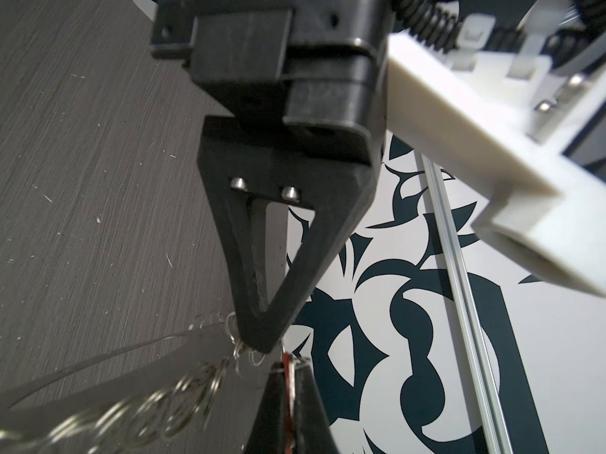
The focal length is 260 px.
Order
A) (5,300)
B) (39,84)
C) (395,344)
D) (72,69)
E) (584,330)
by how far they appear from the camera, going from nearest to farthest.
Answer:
(5,300)
(39,84)
(72,69)
(584,330)
(395,344)

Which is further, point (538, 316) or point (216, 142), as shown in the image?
point (538, 316)

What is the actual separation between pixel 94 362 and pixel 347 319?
47.8 centimetres

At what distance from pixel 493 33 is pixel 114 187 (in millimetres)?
452

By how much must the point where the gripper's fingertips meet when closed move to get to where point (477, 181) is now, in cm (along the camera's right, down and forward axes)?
(6.8, -6.6, 0.0)

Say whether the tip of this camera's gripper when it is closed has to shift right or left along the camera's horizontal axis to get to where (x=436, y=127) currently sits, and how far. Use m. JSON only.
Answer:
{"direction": "right", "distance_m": 0.050}

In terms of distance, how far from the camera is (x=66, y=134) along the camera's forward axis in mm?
335

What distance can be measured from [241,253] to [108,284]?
0.348m

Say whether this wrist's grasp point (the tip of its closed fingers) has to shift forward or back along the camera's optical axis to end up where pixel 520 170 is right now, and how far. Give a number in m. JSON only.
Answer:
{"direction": "back", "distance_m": 0.019}

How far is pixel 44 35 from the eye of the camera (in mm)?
337

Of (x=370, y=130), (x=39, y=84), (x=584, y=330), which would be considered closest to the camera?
(x=370, y=130)

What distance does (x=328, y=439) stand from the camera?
0.205ft

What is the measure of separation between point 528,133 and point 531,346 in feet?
1.656

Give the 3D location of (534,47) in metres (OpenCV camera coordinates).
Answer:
(0.070, -0.051, 0.081)

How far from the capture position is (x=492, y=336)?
0.459 m

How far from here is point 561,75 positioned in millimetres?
82

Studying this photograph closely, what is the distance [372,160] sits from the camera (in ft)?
0.253

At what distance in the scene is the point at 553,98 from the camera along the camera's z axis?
8.1 cm

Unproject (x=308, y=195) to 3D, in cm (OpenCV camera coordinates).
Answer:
(0.2, -1.0, 8.7)

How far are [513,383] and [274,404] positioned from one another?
20.86 inches

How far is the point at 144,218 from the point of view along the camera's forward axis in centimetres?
40.2

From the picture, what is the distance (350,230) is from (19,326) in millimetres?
381

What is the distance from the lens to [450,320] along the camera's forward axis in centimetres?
50.3

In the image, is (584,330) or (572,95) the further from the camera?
(584,330)

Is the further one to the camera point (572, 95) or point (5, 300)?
point (5, 300)

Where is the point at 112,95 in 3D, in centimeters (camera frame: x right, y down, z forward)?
(-31.1, -20.1, 40.0)

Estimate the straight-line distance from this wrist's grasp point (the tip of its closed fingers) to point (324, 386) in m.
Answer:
0.567
